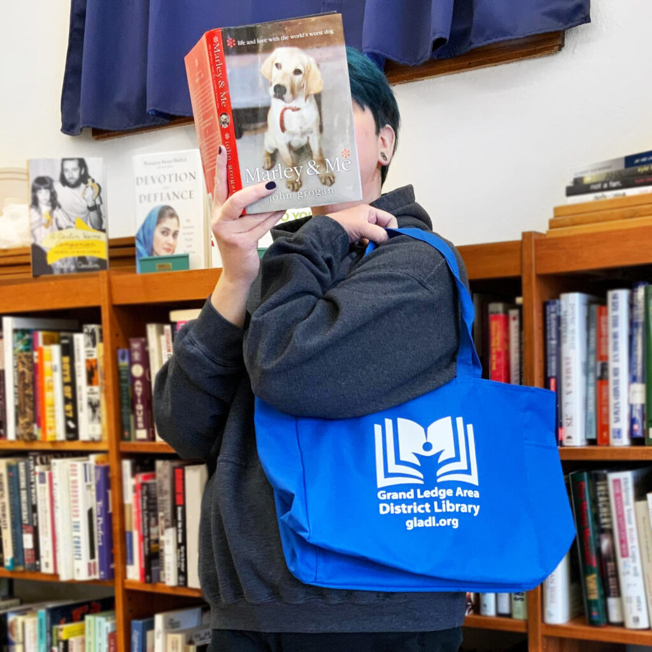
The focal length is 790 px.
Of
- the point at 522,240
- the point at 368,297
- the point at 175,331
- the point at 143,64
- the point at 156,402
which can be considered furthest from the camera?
the point at 143,64

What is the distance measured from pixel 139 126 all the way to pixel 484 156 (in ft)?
2.96

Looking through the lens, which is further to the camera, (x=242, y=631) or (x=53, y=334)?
(x=53, y=334)

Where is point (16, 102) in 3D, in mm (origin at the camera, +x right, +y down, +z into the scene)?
(-899, -650, 2283)

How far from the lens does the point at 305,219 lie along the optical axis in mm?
1064

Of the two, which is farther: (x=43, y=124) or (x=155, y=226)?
(x=43, y=124)

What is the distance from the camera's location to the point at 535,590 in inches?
47.5

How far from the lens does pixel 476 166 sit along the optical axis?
5.43 ft

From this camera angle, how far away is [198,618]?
1625mm

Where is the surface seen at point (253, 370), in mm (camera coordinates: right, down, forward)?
(-77, 47, 828)

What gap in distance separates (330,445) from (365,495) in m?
0.06

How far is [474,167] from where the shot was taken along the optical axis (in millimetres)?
1658

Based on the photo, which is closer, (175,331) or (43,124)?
(175,331)

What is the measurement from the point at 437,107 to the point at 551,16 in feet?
1.00

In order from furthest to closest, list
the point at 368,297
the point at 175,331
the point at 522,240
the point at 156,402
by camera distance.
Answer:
the point at 175,331 > the point at 522,240 > the point at 156,402 > the point at 368,297

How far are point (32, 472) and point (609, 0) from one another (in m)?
1.52

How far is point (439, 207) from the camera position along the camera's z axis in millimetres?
1703

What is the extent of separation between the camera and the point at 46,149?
2.22m

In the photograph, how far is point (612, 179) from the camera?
123 cm

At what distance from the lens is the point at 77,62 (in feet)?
6.89

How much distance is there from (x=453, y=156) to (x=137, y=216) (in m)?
0.68

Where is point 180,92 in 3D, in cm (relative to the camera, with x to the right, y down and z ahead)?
(-35, -57, 191)

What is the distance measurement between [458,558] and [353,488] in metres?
0.14
